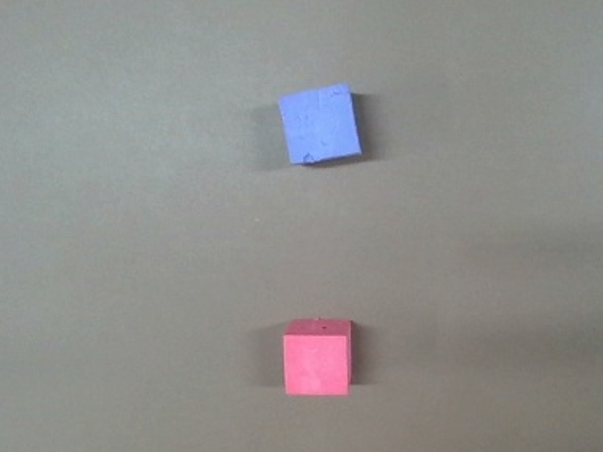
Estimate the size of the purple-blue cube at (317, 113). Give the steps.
Physical span ≈ 6.1 cm
Edge pixels: (313, 88), (326, 160)
Span in pixels = sqrt((326 - 313)^2 + (160 - 88)^2) = 73 px
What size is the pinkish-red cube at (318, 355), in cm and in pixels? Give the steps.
Physical span ≈ 7.6 cm
Edge pixels: (318, 319), (318, 395)
Span in pixels = 395 - 319 = 76 px
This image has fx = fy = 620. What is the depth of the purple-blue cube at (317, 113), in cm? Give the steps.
Distance from the camera = focal length * physical span / span in pixels = 620 * 6.1 / 73 = 51.8 cm
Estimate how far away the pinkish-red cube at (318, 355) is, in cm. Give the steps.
Distance from the camera = focal length * physical span / span in pixels = 620 * 7.6 / 76 = 62.0 cm
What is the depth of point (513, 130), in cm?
58.4
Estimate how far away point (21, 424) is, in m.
0.662
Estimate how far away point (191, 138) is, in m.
0.592
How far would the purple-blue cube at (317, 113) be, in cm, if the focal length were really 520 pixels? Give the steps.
Distance from the camera = focal length * physical span / span in pixels = 520 * 6.1 / 73 = 43.5 cm
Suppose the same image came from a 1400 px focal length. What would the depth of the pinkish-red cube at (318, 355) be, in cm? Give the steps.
Distance from the camera = focal length * physical span / span in pixels = 1400 * 7.6 / 76 = 140.0 cm
